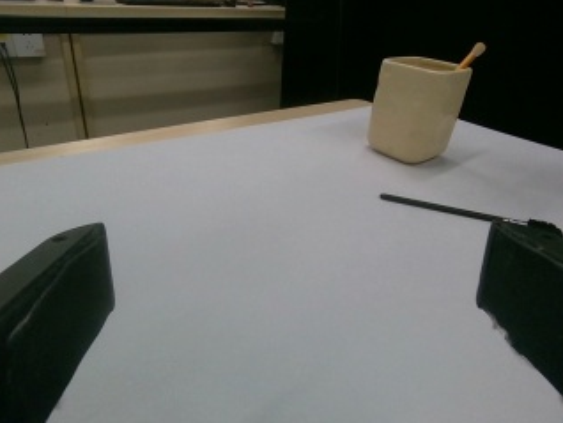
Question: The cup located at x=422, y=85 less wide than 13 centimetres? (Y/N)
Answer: Y

